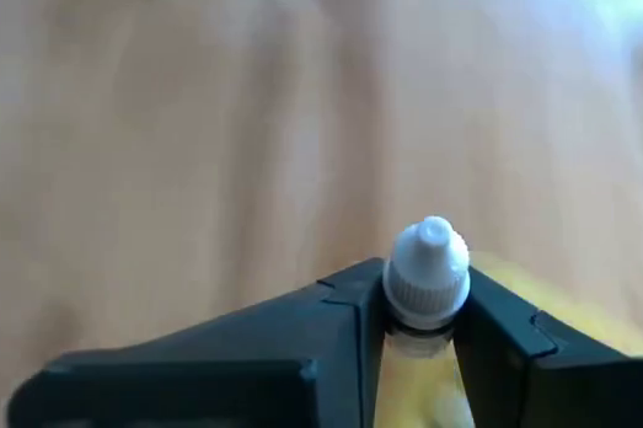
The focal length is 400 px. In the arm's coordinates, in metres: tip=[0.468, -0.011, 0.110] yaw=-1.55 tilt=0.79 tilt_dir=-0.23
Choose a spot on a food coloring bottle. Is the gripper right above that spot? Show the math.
Food coloring bottle: pixel (429, 271)
Going straight down, the gripper lands at: (421, 275)
Gap right in the image ≈ -0.008 m, ignoring height (the point only appears right of the landing spot because of the viewpoint)
Gap up in the image ≈ -0.006 m
Image right, in the arm's axes = (cos(yaw), sin(yaw)) = (cos(-1.55), sin(-1.55)) = (0.021, -1.000)
Image up, in the arm's axes = (-sin(yaw), cos(yaw)) = (1.000, 0.021)
Move = gap right × image right + gap up × image up = -0.008 × (0.021, -1.000) + (-0.006) × (1.000, 0.021) = (-0.006, 0.008) m
Target = tip + move = (0.468, -0.011) + (-0.006, 0.008) = (0.462, -0.003) m
Distance to move = √((-0.006)² + 0.008²) = 0.010 m
Lined up (within 0.02 m)? 0.010 < 0.02, so yes
